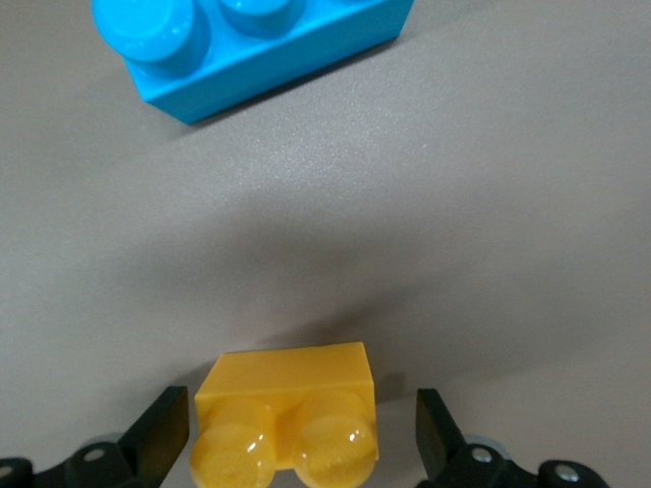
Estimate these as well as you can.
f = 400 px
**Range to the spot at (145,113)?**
15.5cm

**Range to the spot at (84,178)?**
15.7cm

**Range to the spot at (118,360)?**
16.6cm

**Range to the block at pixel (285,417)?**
13.5cm

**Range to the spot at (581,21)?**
15.6cm

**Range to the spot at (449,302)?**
16.7cm

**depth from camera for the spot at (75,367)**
16.6cm

